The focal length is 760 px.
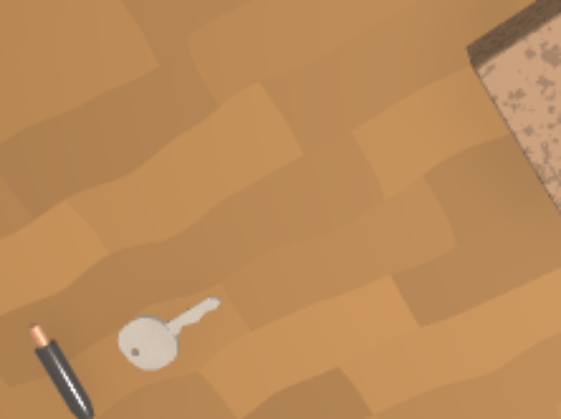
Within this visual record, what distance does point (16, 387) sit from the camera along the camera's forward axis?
0.383 m

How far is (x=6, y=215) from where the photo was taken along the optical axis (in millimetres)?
354

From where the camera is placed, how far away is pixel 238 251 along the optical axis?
339 mm

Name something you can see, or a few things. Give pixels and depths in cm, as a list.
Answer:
- key (160, 336): 35.6 cm
- plug (61, 374): 36.5 cm

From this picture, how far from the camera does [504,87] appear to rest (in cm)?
23.6

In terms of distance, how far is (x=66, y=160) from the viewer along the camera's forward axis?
340 millimetres

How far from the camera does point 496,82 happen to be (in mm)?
236

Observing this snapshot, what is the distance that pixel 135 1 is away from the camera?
31.4 cm

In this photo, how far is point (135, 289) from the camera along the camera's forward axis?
354 mm
